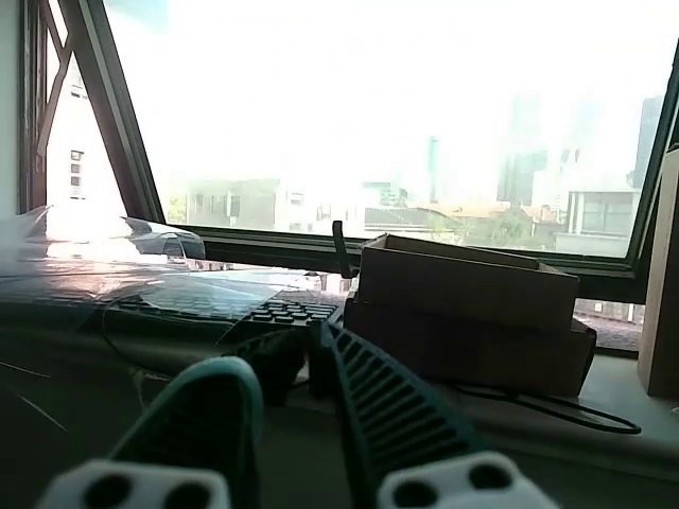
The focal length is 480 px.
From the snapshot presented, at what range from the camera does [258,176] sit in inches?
29.10

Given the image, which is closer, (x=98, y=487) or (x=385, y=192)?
(x=98, y=487)

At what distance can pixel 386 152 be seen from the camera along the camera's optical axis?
69.0cm

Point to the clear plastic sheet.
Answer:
(96, 239)

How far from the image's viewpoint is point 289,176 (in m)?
0.731

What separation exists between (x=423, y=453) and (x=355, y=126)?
64.2 centimetres

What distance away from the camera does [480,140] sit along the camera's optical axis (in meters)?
0.655

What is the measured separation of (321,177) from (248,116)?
14.2cm

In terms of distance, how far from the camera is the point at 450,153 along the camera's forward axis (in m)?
0.670

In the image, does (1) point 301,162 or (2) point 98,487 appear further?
(1) point 301,162

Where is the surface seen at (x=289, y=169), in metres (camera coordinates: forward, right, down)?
(0.728, -0.070, -0.122)

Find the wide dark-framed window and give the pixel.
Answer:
[424,117]

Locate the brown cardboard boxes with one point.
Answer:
(467, 308)

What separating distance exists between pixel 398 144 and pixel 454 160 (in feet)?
0.268

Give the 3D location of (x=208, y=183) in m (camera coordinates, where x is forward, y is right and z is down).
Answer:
(0.755, -0.199, -0.103)

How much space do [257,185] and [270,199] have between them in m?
0.030

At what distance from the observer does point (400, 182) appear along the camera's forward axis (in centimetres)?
69.8

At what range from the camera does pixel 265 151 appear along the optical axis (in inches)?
28.60

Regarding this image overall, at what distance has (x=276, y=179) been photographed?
73.6 cm
